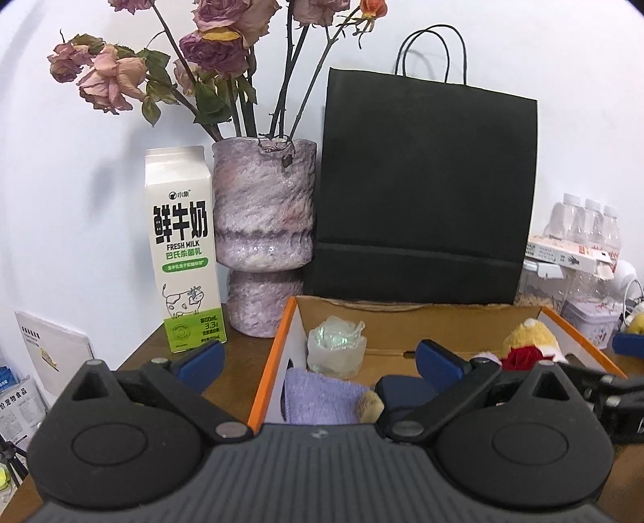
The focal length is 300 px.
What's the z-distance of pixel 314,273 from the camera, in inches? It's roughly 13.4 in from the lens.
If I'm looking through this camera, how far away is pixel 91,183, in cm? 43.9 cm.
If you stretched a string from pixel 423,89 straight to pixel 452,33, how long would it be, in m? Roughly 0.196 m.
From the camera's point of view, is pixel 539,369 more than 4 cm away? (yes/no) yes
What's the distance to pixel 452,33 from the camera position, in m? It's about 0.322 m away.
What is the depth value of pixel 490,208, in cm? Maybe 29.5 cm.
